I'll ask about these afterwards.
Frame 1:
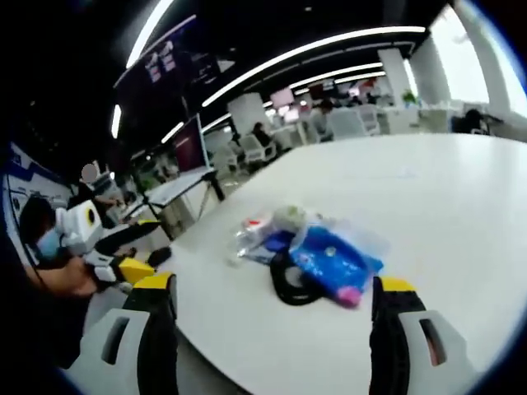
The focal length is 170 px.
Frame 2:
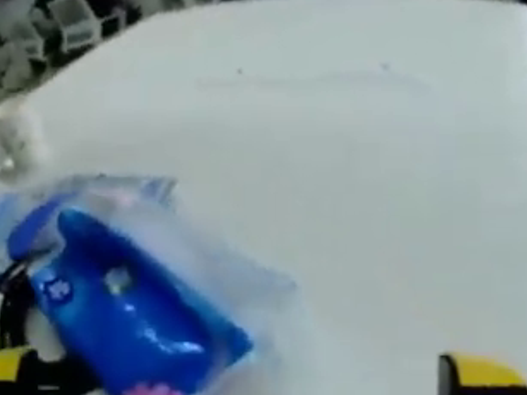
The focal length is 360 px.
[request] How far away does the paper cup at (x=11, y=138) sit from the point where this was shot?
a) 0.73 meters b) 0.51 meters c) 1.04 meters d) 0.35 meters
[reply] d
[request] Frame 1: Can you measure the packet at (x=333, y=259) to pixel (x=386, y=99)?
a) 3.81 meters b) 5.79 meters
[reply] b
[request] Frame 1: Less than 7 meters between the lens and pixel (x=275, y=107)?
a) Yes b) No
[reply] a
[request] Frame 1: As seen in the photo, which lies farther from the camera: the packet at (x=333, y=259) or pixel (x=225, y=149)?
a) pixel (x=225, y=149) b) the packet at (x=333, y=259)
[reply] a
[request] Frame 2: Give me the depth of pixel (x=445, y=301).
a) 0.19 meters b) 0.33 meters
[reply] a
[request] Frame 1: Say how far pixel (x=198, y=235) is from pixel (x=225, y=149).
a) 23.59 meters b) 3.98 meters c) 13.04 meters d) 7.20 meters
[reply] b
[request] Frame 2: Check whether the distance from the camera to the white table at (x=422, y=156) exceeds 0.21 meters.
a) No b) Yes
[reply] b
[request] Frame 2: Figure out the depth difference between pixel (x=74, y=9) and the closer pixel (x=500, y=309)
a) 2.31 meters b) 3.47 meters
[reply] a
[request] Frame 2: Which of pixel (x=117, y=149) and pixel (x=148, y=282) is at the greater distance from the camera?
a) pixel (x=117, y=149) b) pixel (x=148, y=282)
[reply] a
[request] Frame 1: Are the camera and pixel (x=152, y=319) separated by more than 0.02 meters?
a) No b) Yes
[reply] b
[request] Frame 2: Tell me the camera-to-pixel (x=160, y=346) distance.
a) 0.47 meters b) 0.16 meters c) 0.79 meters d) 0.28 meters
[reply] b
